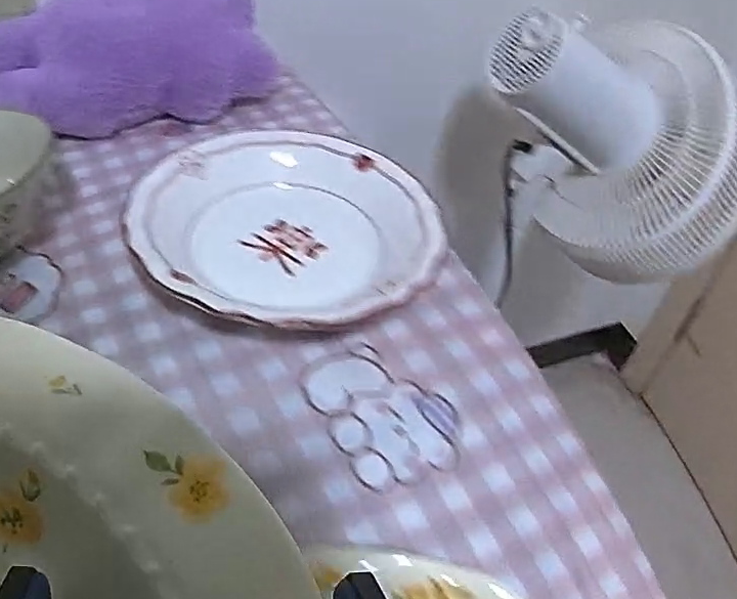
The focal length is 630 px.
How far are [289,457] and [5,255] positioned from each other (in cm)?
22.3

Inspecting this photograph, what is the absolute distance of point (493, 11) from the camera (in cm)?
65.4

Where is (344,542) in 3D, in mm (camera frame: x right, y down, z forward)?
(-7, 99, 248)

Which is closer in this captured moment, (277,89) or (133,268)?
(133,268)

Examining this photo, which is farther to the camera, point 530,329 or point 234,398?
point 530,329

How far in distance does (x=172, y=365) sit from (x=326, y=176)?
168 millimetres

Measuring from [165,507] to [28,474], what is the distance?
2.9 centimetres

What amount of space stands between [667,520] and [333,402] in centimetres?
111.3

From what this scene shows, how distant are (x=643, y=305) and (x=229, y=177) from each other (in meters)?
1.13

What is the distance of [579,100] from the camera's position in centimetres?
52.5

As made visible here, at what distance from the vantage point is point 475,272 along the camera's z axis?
960mm

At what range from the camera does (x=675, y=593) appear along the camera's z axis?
40.29 inches

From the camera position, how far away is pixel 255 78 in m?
0.47

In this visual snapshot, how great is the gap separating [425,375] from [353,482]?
74mm

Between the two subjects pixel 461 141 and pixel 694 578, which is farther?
pixel 694 578

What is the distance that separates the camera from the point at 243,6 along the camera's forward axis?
470mm

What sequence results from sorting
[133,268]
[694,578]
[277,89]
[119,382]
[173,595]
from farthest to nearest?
1. [694,578]
2. [277,89]
3. [133,268]
4. [119,382]
5. [173,595]

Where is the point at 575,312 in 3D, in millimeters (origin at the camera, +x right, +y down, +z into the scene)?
(417, 11, 1220)

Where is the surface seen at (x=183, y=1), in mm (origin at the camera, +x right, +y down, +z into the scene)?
(-122, -232, 430)

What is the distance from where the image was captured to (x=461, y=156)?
2.570 feet

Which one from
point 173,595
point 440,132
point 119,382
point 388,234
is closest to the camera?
point 173,595

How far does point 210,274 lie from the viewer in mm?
340

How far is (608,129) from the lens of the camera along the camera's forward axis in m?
0.55
